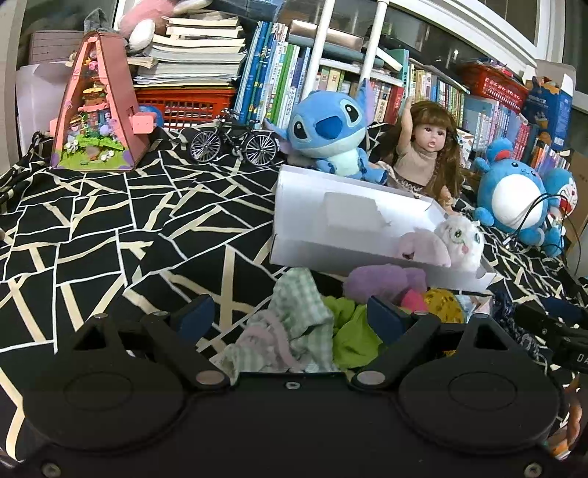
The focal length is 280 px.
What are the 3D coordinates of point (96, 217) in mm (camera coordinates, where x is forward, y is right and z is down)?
(275, -240, -18)

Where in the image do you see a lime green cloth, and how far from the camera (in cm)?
[349, 331], 16.2 cm

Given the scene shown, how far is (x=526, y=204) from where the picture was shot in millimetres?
463

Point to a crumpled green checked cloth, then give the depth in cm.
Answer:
(294, 324), 15.7 cm

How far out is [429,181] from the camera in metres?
0.53

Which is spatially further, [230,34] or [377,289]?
[230,34]

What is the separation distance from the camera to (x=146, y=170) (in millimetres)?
413

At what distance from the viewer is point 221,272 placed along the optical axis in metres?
0.26

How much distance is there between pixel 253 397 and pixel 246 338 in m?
0.11

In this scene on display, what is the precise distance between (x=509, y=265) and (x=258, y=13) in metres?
0.69

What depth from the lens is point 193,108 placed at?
48.5 centimetres

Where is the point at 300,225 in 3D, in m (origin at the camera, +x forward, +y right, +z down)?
(0.352, 0.010, -0.009)

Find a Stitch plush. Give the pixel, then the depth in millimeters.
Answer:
[331,132], 447 millimeters

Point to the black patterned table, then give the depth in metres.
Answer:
[110,221], 0.277 metres

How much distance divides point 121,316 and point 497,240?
0.65 meters

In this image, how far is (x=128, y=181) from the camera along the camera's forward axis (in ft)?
1.21

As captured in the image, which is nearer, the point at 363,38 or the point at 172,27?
the point at 172,27

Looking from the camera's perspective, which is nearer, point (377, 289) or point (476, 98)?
point (377, 289)

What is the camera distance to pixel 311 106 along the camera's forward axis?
1.462ft

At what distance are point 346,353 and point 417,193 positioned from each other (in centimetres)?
48.2

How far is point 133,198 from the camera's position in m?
0.33
